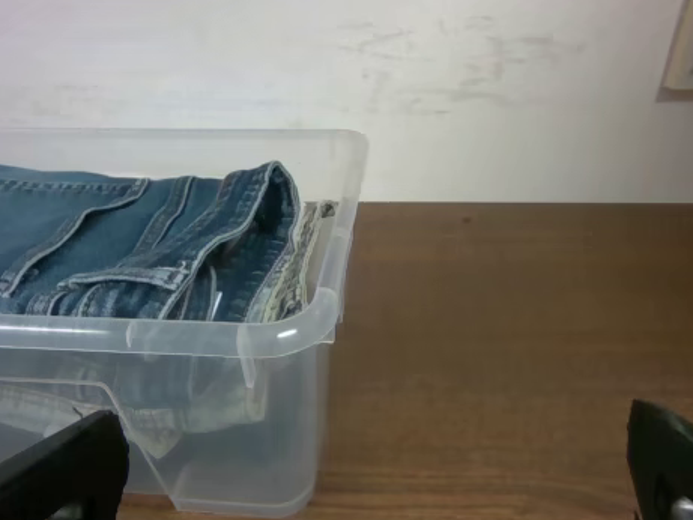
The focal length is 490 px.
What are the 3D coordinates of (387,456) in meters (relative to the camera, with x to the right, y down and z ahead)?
(0.025, 0.119, 0.295)

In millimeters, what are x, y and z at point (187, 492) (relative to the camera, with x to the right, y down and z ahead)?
(-86, 126, 265)

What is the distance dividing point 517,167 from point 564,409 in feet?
1.16

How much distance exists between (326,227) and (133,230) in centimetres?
12.4

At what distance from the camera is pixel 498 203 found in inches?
24.43

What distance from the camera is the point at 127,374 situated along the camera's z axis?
0.21 metres

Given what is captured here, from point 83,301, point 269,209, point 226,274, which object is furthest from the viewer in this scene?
point 269,209

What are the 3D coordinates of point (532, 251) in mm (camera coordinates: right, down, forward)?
(197, -9, 509)

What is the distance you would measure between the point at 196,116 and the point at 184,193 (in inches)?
10.66

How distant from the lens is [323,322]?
0.634 ft

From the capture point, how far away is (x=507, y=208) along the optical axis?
23.87 inches

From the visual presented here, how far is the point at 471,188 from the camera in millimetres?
613

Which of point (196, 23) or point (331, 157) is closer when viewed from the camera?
point (331, 157)

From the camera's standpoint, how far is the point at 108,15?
0.54 meters

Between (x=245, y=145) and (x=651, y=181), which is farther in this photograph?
(x=651, y=181)

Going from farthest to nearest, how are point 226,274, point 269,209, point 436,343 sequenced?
point 436,343 → point 269,209 → point 226,274

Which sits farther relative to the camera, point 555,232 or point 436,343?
point 555,232

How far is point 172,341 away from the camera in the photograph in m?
0.18

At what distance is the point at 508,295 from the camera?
0.44 m

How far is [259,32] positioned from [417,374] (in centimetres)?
41.2

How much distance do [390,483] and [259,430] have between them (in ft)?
0.31

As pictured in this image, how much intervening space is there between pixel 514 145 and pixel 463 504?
17.34 inches

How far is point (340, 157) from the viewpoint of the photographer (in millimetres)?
417
